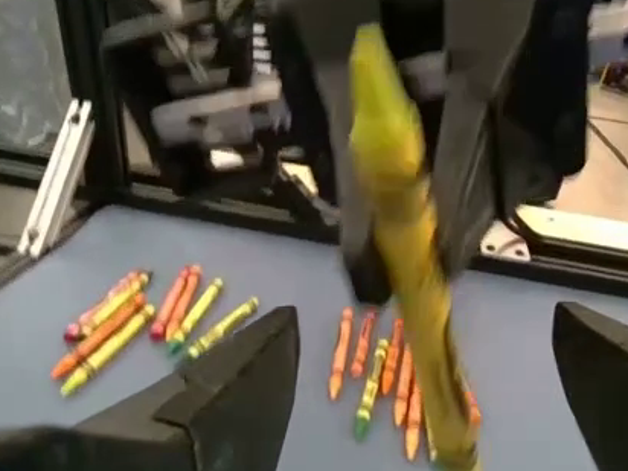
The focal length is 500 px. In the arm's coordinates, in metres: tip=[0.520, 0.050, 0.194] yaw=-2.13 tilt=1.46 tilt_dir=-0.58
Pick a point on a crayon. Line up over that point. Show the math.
Crayon: at (410, 288)
Where the gripper would land: (424, 331)
Gap right in the image ≈ -0.009 m
Gap up in the image ≈ -0.021 m, after correcting for the viewing angle (in raw pixels, the point is above the landing spot)
Image right, in the arm's axes = (cos(yaw), sin(yaw)) = (cos(-2.13), sin(-2.13)) = (-0.531, -0.848)
Image up, in the arm's axes = (-sin(yaw), cos(yaw)) = (0.848, -0.531)
Move = gap right × image right + gap up × image up = -0.009 × (-0.531, -0.848) + (-0.021) × (0.848, -0.531) = (-0.013, 0.019) m
New position = tip + move = (0.520, 0.050) + (-0.013, 0.019) = (0.507, 0.069) m
Length of the move = √((-0.013)² + 0.019²) = 0.023 m
Already lined up (within 0.02 m)? 0.023 ≥ 0.02, so no
